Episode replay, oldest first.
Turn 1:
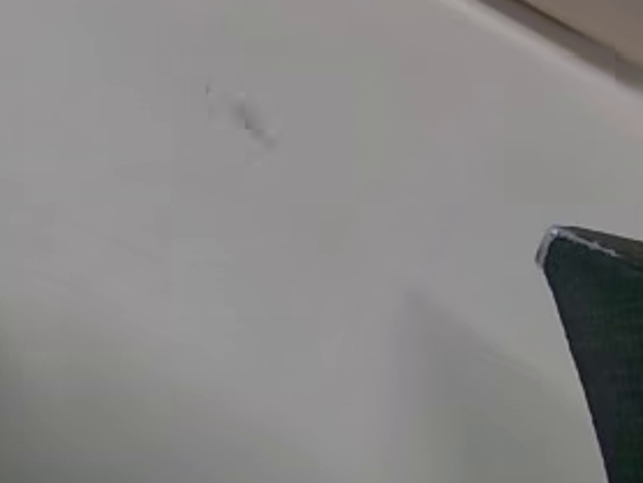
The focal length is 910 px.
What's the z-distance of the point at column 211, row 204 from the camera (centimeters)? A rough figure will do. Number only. 12
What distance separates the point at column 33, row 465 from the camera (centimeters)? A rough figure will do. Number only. 10
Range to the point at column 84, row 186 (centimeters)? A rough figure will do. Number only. 11
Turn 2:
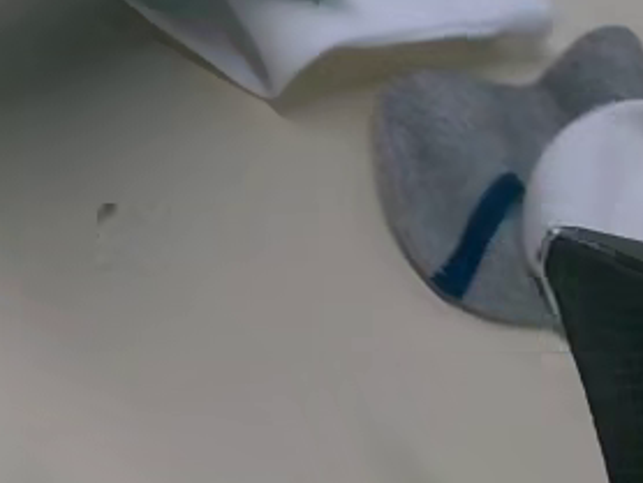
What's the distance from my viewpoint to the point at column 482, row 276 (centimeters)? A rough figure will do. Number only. 24
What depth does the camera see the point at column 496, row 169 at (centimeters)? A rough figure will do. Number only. 25
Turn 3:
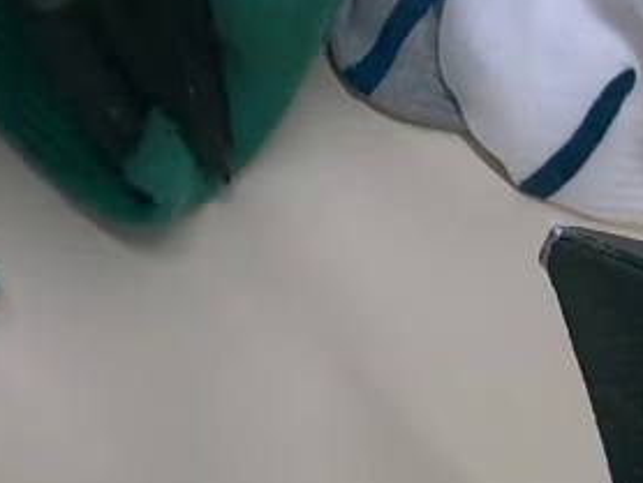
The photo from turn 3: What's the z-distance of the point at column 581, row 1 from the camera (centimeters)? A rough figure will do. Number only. 22
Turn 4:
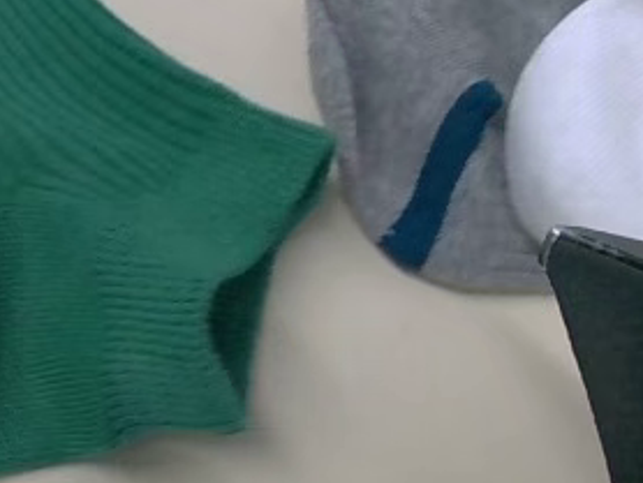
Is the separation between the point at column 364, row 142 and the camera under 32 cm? yep
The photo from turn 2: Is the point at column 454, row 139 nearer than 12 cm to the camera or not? nope
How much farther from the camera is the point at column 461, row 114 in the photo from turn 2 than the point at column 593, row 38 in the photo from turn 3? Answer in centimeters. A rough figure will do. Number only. 4
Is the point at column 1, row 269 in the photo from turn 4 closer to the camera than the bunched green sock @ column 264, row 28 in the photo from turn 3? yep
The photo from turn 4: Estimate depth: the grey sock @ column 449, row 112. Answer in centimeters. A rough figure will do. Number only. 17
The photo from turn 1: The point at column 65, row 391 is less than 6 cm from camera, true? nope
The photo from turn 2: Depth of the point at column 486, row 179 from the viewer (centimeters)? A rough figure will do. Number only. 25
